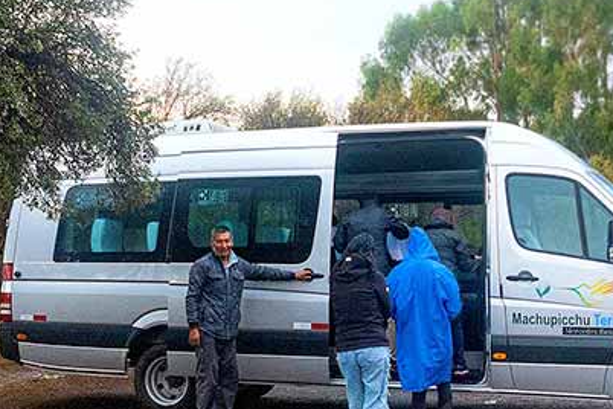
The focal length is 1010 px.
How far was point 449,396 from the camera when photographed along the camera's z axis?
833 centimetres

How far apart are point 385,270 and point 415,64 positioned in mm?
44093

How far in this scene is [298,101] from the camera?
1108 inches

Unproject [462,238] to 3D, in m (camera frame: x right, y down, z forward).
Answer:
(1.49, 0.33, 9.61)

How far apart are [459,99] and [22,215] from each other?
39.4 meters

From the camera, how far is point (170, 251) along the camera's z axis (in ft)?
33.3

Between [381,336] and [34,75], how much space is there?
3.28 metres

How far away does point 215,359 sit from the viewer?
9234 millimetres

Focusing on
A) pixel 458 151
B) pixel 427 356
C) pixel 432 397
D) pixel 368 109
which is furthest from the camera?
pixel 368 109

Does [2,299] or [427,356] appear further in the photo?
[2,299]

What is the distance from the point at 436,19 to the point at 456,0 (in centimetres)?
200

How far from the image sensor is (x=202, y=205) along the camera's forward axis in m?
10.2

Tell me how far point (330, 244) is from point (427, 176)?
1133 mm

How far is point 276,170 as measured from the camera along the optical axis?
999 centimetres

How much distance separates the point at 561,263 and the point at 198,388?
3.46 meters

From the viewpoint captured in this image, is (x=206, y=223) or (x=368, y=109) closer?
(x=206, y=223)

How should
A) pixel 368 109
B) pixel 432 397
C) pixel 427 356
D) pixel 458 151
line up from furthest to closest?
pixel 368 109
pixel 432 397
pixel 458 151
pixel 427 356

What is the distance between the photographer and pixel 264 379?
9.80 meters

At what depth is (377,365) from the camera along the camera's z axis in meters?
7.71

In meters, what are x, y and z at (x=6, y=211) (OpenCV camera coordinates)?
(-4.65, 0.11, 15.89)

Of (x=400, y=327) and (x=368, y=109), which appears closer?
(x=400, y=327)

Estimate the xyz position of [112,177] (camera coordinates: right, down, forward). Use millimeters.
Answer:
(-1654, -228, 8690)

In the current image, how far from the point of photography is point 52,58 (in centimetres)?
765
